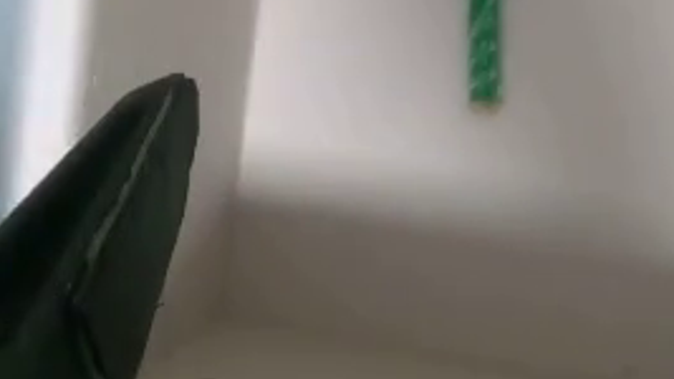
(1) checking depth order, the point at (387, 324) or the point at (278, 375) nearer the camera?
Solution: the point at (278, 375)
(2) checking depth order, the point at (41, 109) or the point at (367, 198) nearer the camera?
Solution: the point at (41, 109)
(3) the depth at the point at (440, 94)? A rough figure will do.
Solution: 379 millimeters
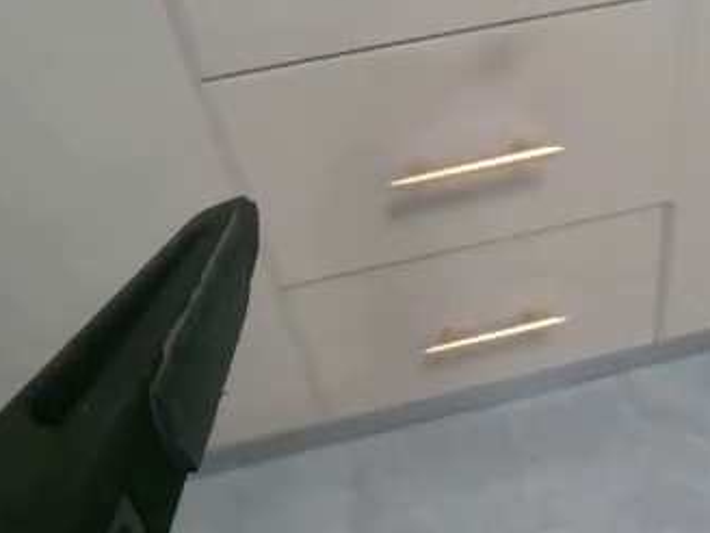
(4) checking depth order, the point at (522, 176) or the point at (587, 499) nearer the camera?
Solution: the point at (522, 176)
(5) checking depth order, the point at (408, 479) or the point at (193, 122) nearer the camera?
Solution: the point at (193, 122)
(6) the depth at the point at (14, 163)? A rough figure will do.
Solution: 619 millimeters
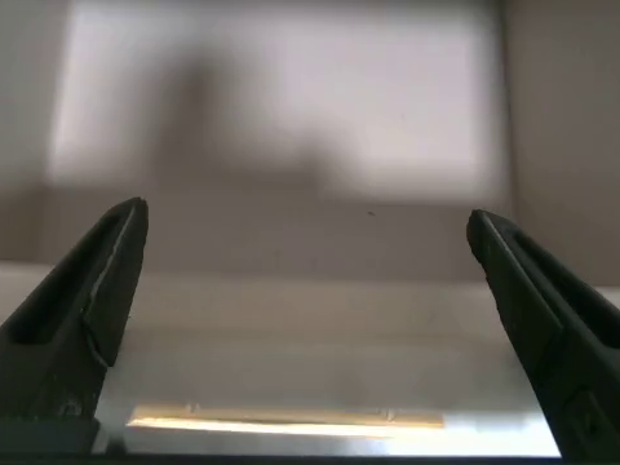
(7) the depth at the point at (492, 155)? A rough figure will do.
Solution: 296 millimeters
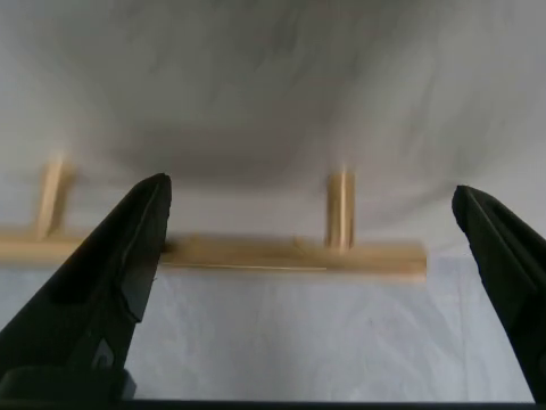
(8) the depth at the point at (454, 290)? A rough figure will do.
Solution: 504 millimeters
